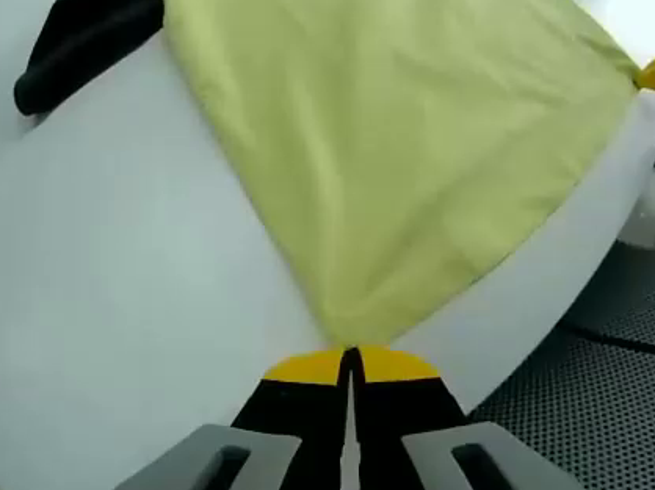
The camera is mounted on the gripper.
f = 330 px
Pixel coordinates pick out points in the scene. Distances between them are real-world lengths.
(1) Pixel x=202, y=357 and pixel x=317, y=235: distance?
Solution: 0.073 metres
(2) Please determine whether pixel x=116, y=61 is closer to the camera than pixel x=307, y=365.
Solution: No
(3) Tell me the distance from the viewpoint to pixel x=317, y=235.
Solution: 0.141 metres
